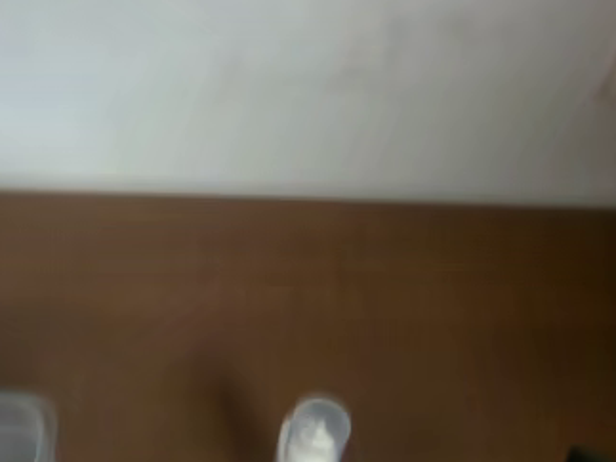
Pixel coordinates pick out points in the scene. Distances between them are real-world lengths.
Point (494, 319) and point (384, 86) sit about 0.224 meters from each other.
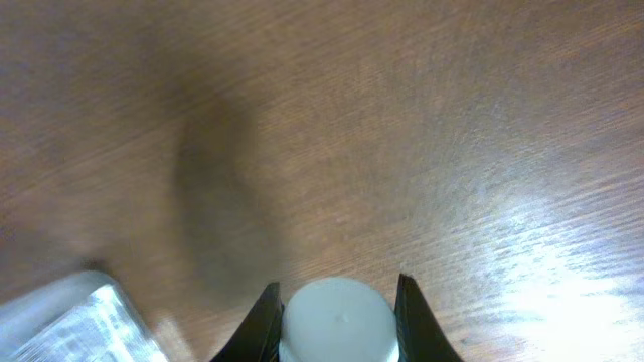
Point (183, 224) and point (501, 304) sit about 0.187 meters from each other.
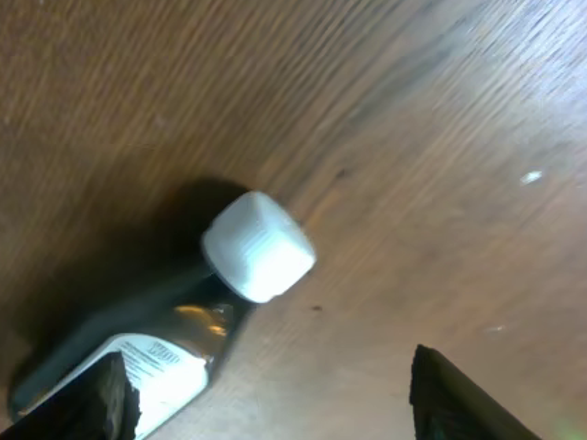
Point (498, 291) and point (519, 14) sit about 0.109 meters from each other.
